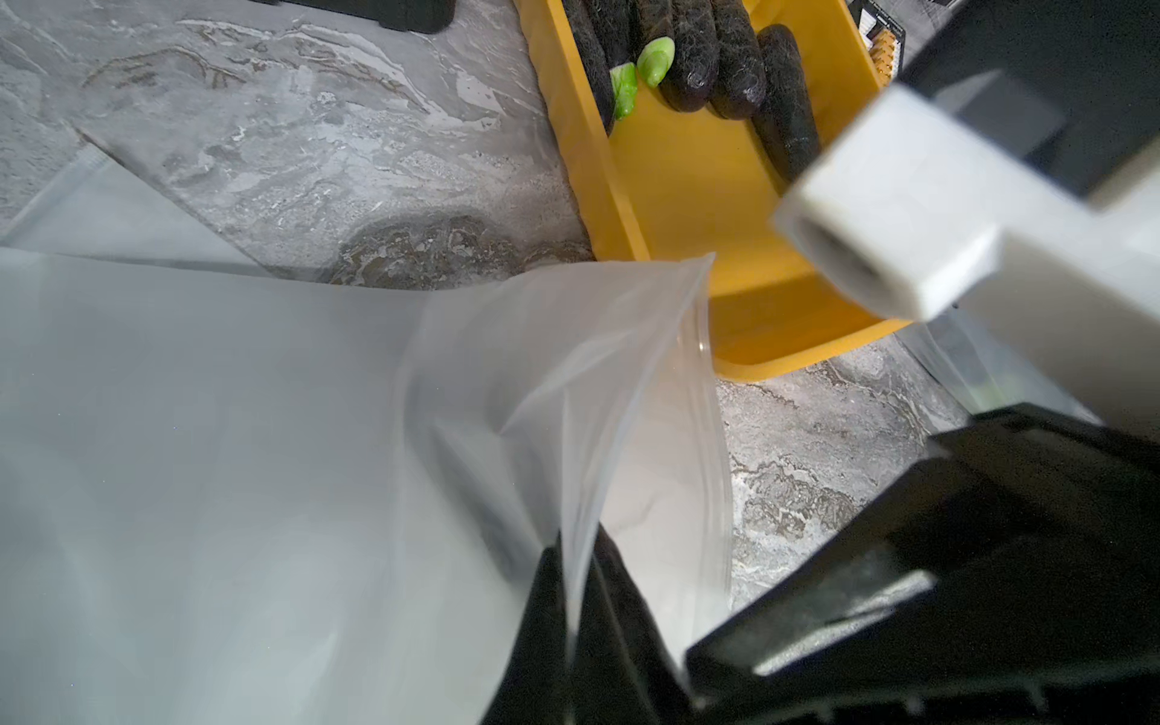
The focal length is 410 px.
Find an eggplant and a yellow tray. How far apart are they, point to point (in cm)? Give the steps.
Eggplant: at (783, 119), depth ≈ 31.5 cm
Yellow tray: at (678, 187), depth ≈ 30.1 cm
Offset in the image plane ≈ 10.1 cm
Depth offset = 31.5 − 30.1 = 1.4 cm
Total distance = √(offset in the image plane² + depth offset²) = √(10.1² + 1.4²) = 10.2 cm
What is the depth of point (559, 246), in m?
0.258
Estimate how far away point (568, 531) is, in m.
0.092
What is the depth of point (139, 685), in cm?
15.0
